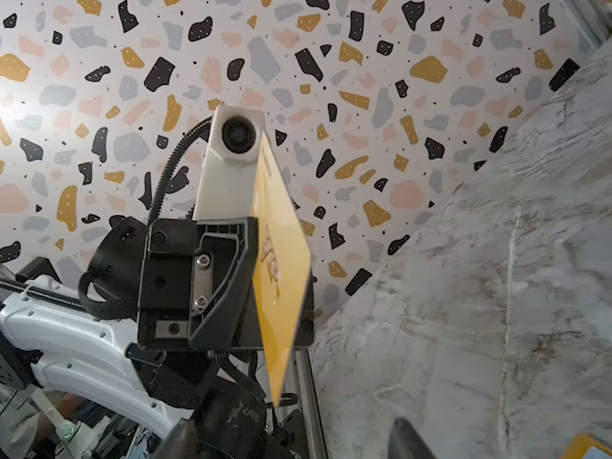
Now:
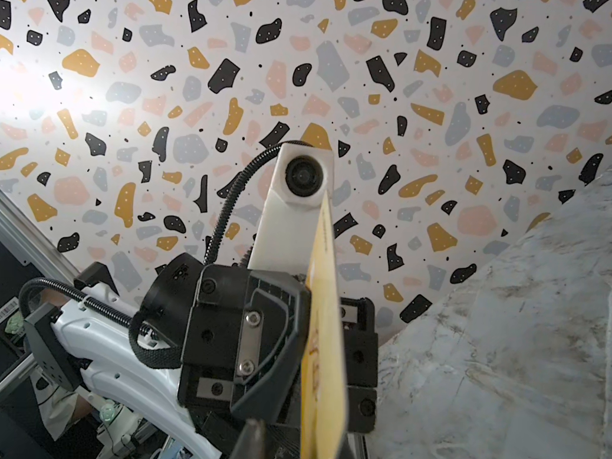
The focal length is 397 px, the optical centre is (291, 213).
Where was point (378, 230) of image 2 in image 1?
[319, 212]
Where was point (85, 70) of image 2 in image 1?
[15, 75]
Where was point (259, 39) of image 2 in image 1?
[192, 37]
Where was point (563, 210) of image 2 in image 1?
[476, 177]
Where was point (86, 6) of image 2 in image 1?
[11, 10]
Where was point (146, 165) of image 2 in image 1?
[86, 167]
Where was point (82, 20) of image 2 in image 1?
[8, 24]
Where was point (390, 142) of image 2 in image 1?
[323, 128]
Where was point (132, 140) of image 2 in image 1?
[70, 142]
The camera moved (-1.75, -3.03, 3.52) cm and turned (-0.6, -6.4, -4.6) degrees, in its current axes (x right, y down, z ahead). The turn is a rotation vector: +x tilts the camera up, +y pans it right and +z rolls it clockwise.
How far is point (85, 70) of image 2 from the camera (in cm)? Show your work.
In image 1: (15, 75)
Lens distortion: small, but non-square pixels can throw off triangulation
Depth by eye: about 66.6 cm
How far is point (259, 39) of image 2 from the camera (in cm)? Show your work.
In image 1: (192, 37)
Lens distortion: small, but non-square pixels can throw off triangulation
Depth by eye: about 64.3 cm
